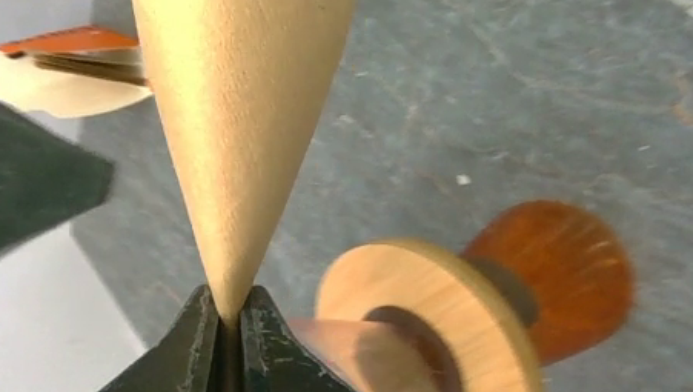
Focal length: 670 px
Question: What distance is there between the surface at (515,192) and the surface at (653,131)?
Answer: about 8.5 cm

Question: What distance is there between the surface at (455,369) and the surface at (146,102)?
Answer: about 50.2 cm

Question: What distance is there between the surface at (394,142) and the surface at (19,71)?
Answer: about 41.6 cm

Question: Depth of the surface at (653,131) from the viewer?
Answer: about 35.4 cm

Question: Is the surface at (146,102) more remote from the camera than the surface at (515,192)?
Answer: yes

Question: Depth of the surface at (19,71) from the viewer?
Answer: about 64.3 cm

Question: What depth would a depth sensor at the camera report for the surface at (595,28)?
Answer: about 35.8 cm

